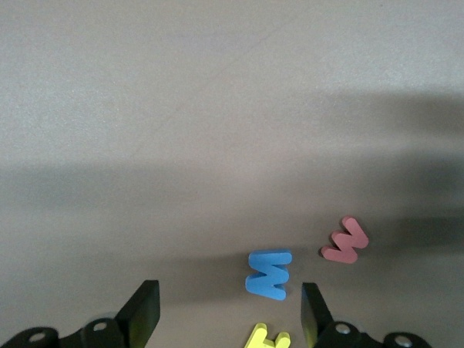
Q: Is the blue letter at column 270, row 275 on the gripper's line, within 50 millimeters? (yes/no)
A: Yes
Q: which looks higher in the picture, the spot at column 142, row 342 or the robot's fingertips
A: The robot's fingertips
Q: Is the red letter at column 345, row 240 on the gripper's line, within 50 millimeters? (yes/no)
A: No
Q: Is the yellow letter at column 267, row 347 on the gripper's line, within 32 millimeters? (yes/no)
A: No
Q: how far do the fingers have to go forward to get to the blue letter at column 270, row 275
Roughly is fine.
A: 6 centimeters
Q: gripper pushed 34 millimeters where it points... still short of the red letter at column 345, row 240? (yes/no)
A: Yes
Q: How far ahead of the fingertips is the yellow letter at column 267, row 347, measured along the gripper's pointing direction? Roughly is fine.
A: 6 centimeters
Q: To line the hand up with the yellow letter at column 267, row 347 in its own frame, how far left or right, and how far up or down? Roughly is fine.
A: Right 2 centimeters, then down 7 centimeters
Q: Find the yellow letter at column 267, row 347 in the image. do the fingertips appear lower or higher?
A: Higher
